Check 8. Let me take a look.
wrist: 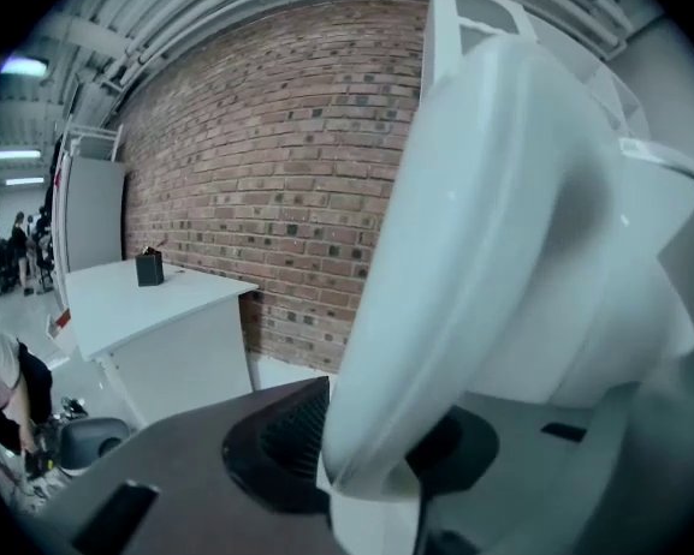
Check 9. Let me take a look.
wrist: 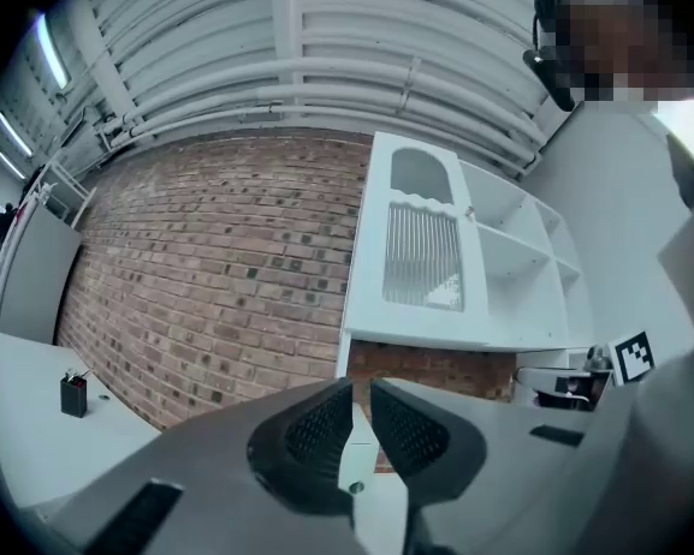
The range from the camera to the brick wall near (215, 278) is 68.8 cm.
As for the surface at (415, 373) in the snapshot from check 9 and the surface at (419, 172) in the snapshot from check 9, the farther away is the surface at (415, 373) in the snapshot from check 9.
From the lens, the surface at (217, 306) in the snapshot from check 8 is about 56.2 cm away.
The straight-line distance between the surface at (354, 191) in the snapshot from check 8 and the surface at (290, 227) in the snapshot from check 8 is 28.7 cm.
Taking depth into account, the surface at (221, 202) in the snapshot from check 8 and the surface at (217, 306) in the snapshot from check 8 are 52.4 cm apart.
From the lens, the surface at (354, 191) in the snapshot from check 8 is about 63.5 cm away.
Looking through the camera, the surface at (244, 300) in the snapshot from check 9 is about 66.1 cm away.
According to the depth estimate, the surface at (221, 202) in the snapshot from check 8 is 76.1 cm from the camera.
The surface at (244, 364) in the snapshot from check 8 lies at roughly 72.5 cm from the camera.
